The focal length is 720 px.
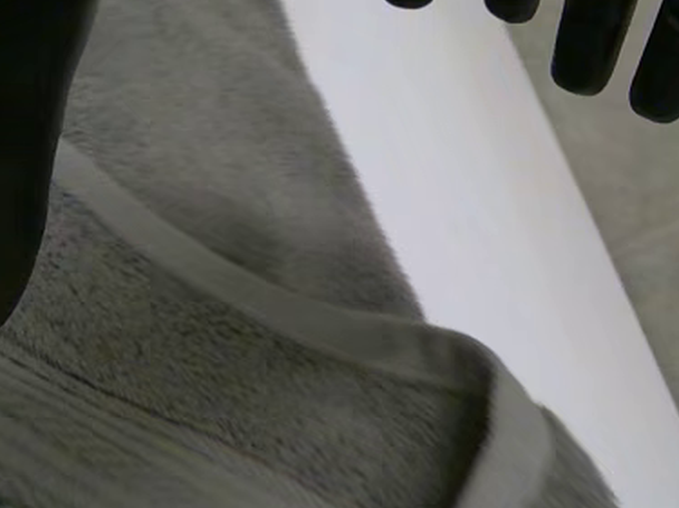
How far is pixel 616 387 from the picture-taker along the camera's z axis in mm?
490

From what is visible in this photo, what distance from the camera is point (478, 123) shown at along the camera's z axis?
0.534m

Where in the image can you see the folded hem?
(221, 456)

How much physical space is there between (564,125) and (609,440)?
35.9cm

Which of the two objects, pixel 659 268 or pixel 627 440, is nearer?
pixel 627 440

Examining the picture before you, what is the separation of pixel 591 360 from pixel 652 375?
0.121 m

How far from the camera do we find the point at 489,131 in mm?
546

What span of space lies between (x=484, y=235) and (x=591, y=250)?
203 mm

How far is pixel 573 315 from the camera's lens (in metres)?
0.491

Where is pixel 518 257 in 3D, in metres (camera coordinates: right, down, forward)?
(0.118, 0.002, 0.466)

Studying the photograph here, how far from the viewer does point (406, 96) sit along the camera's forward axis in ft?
1.494

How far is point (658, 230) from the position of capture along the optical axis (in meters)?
0.612

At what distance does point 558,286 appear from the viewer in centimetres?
49.6

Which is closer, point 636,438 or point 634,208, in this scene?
point 636,438

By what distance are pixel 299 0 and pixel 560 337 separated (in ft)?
0.861

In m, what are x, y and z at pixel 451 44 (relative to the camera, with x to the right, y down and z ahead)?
(0.092, -0.172, 0.584)

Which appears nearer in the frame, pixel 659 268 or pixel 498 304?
pixel 498 304

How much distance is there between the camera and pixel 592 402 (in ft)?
1.468
